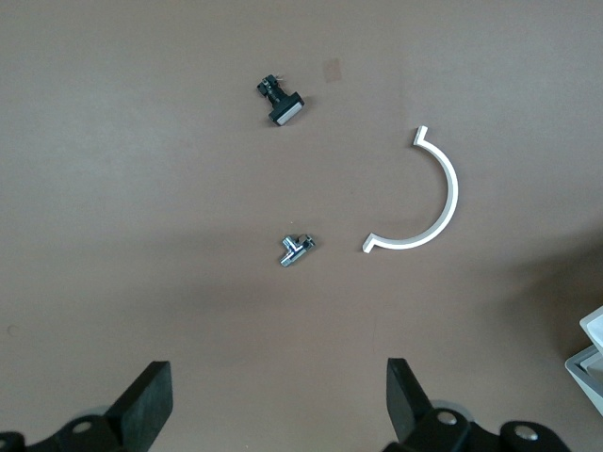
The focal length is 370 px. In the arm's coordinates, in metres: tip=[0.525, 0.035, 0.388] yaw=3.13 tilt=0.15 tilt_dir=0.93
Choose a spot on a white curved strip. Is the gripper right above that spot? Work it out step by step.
White curved strip: at (373, 240)
Spot straight below the gripper: (320, 217)
Gap right in the picture ≈ 0.078 m
Gap up in the picture ≈ -0.033 m
Picture right, in the arm's axes = (cos(yaw), sin(yaw)) = (cos(3.13), sin(3.13)) = (-1.000, 0.012)
Picture up, in the arm's axes = (-sin(yaw), cos(yaw)) = (-0.012, -1.000)
Move = gap right × picture right + gap up × picture up = 0.078 × (-1.000, 0.012) + (-0.033) × (-0.012, -1.000) = (-0.078, 0.034) m
New position = tip + move = (0.525, 0.035) + (-0.078, 0.034) = (0.447, 0.069) m
Distance to move = √((-0.078)² + 0.034²) = 0.085 m
Lined up (within 0.02 m)? 0.085 ≥ 0.02, so no
